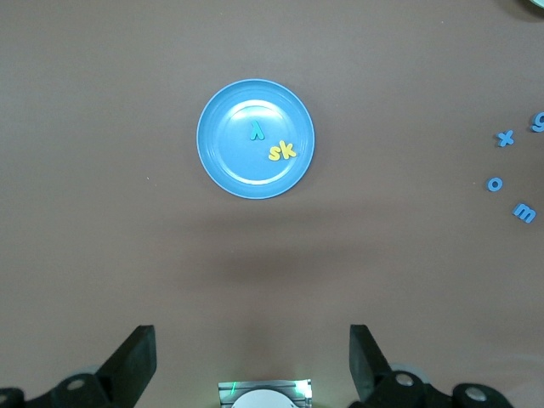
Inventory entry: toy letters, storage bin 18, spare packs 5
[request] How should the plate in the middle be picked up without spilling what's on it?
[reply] Grip it gently by the rim and keep it level so the small letters don't slide off.
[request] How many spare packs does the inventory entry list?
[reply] 5 packs
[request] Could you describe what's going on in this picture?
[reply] A blue plate holding a few small yellow and teal letters sits on a plain brownish-grey surface. More small blue letters are scattered toward the right, and a bit of a pale green object shows in the top right corner. Two dark gripper fingers reach in from the bottom edge.
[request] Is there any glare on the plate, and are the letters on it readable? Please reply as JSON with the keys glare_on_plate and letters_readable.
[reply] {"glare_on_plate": true, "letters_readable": true}
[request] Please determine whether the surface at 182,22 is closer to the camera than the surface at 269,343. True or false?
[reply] true
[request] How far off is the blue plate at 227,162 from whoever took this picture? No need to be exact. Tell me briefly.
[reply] It's roughly 57 cm from the lens.
